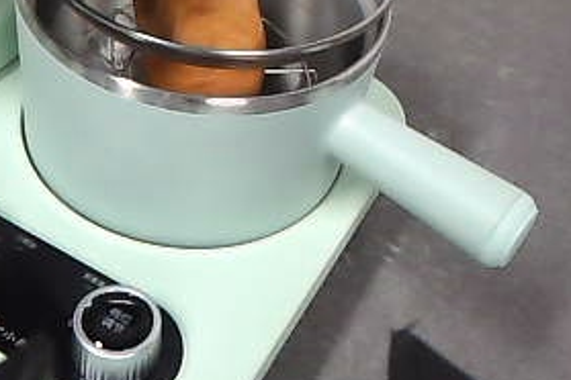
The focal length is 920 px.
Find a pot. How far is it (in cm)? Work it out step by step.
Position in the image: (172, 168)
Edge pixels: (69, 204), (379, 54)
Apparent size = √((379 - 69)² + (204 - 54)²) = 344 px
Physical size ≈ 14.4 cm
Distance = focal length × physical size / apparent size = 920 × 14.4 / 344 = 38.5 cm
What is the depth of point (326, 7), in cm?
41.8
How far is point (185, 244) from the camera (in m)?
0.391
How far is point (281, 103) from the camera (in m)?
0.341
